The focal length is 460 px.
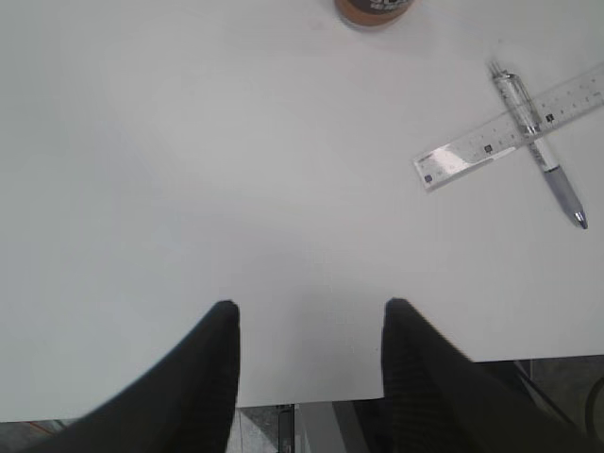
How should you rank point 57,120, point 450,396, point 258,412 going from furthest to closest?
point 258,412 > point 57,120 > point 450,396

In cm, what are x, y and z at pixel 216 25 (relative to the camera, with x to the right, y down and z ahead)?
(-6.3, -13.6, 34.0)

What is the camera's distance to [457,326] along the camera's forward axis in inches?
14.48

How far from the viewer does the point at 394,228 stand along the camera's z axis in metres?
0.360

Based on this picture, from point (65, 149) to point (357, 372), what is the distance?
27.5 centimetres

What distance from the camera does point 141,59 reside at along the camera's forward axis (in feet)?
1.110

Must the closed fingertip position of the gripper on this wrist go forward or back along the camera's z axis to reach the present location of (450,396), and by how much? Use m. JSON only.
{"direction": "back", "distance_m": 0.045}

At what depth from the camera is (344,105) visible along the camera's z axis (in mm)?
351

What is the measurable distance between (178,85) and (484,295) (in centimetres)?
28.4

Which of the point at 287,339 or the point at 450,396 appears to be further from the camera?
the point at 287,339

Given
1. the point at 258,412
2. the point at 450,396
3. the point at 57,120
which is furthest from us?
the point at 258,412

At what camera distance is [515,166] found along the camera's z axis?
0.363 meters

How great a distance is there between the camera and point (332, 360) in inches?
14.28

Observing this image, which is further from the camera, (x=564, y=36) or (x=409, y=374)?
(x=564, y=36)

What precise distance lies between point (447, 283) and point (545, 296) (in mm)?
79

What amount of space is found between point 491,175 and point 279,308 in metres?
0.193

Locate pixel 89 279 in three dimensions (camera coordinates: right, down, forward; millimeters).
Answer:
(-158, 50, 346)

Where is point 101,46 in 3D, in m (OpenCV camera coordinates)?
(-0.145, -0.118, 0.336)

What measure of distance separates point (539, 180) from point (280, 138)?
0.204 m

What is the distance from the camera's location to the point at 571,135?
364mm

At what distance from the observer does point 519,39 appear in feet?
1.172

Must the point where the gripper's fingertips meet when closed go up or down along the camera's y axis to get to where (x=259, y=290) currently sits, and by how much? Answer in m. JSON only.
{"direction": "down", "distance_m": 0.028}

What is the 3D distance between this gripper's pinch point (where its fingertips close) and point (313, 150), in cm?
24.4

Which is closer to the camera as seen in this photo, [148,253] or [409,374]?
[409,374]

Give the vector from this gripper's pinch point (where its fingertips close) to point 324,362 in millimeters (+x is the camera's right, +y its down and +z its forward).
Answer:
(14, 86, 242)

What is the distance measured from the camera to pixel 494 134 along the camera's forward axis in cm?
35.6

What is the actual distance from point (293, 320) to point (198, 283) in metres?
0.077
